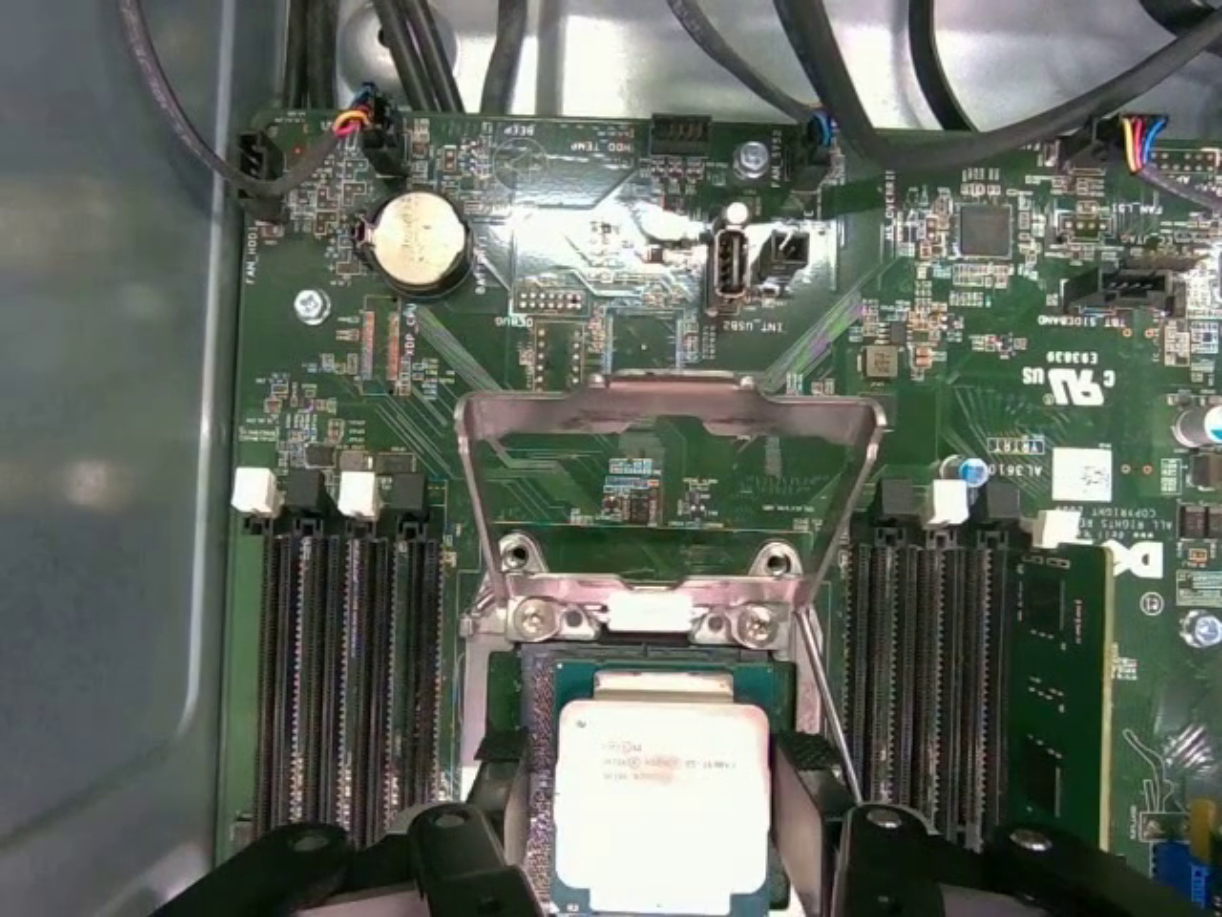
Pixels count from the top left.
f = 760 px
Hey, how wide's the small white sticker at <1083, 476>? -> About 1.4 cm
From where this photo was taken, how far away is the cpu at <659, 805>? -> About 14.7 cm
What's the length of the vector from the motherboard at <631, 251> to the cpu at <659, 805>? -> About 11.5 cm
